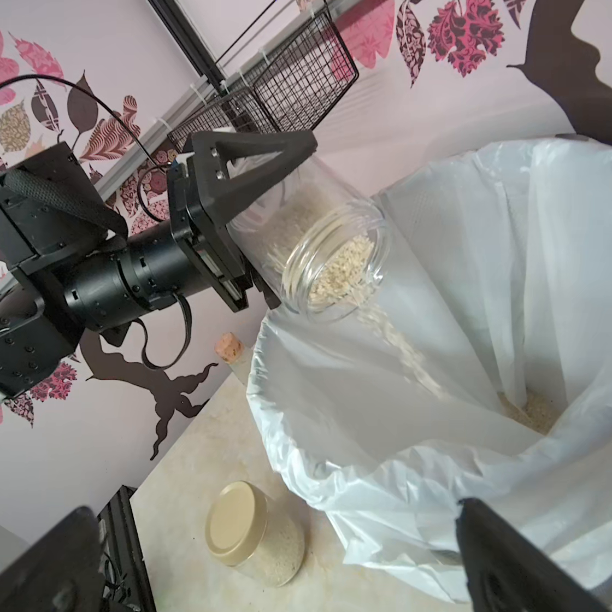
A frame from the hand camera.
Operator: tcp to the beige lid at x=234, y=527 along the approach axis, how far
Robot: 21cm
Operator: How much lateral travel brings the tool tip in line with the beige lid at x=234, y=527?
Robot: 5cm left
